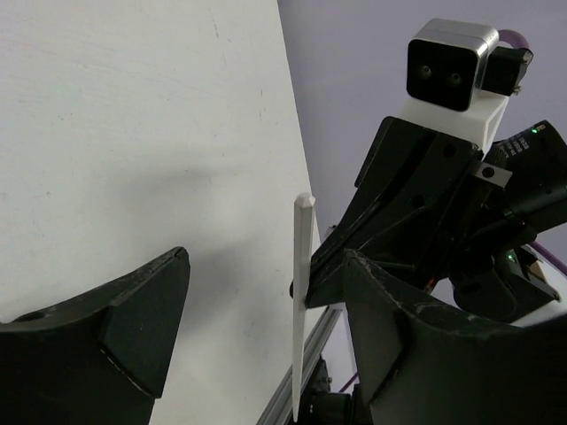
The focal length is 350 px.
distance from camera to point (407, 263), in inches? Close to 8 inches.
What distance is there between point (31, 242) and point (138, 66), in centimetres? Roughly 17 centimetres in a straight line.
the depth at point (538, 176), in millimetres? About 234 millimetres from the camera.
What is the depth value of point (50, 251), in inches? Around 8 inches.
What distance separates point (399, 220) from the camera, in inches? The camera is 7 inches from point (399, 220).
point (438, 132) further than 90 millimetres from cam yes
